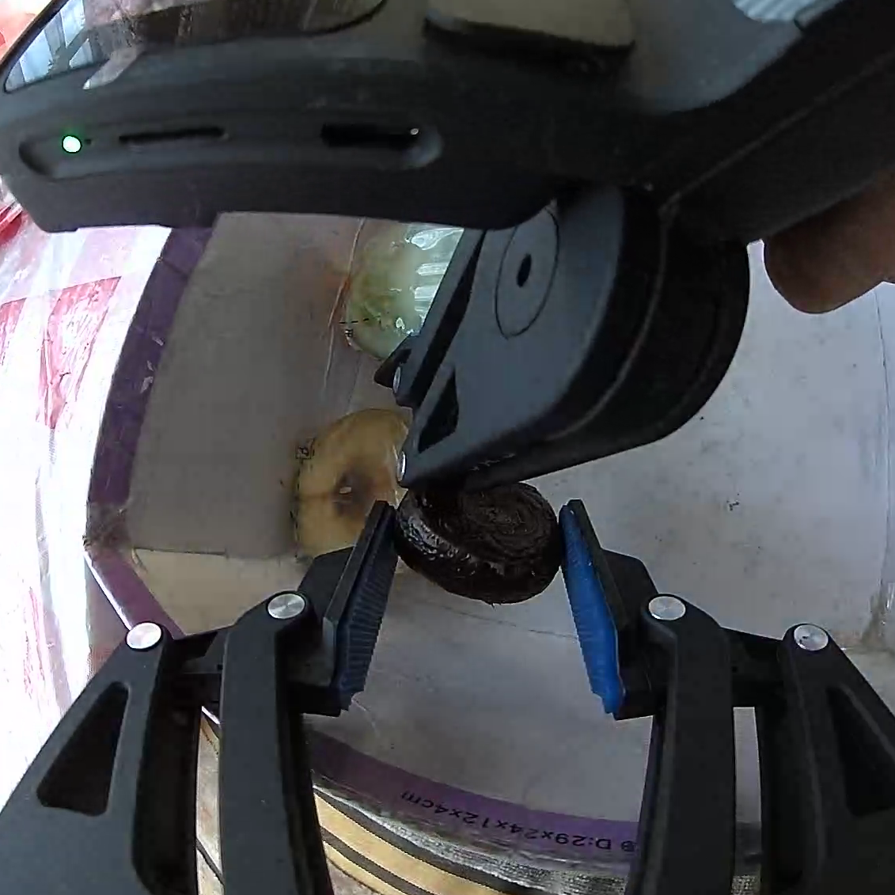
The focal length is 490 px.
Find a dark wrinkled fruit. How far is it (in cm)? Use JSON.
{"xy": [493, 547], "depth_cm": 10.5}
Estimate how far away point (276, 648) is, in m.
0.06
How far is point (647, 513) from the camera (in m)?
0.17
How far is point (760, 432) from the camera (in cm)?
16.5
